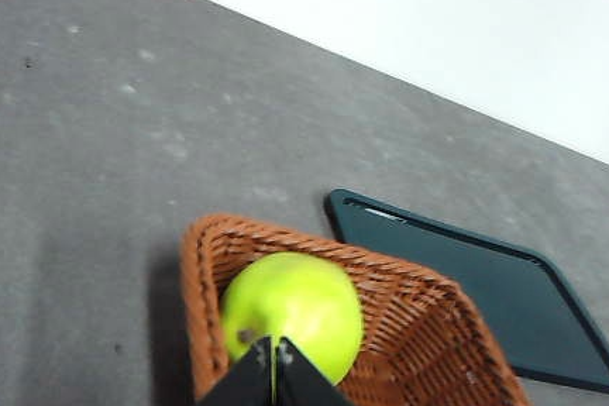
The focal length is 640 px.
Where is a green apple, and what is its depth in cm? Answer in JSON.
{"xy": [293, 295], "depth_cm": 28.9}
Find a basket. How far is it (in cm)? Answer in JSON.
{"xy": [430, 377], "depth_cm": 38.4}
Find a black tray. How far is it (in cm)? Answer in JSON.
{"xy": [537, 319], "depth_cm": 55.1}
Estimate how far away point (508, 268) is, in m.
0.596
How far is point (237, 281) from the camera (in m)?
0.305
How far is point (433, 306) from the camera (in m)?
0.400
